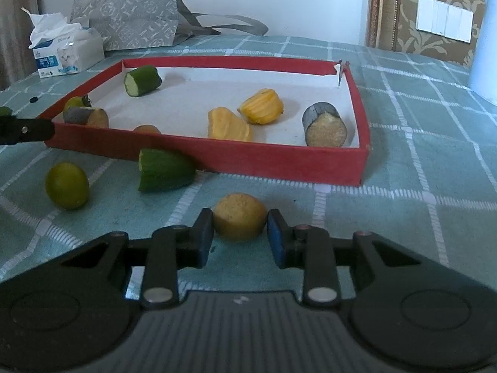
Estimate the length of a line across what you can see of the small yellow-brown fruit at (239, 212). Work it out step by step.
Actual size ≈ 2.5 cm
Edges: (239, 193), (239, 241)
Size in the image = 241 − 193 = 48 px
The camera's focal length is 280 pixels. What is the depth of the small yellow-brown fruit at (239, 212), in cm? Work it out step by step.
Distance = focal length × actual size / size in the image = 280 × 2.5 / 48 = 14.6 cm
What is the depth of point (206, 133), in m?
0.262
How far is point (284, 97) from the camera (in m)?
0.318
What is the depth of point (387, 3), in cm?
54.9
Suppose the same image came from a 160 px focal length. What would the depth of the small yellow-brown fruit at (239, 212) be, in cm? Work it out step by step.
Distance = focal length × actual size / size in the image = 160 × 2.5 / 48 = 8.3 cm
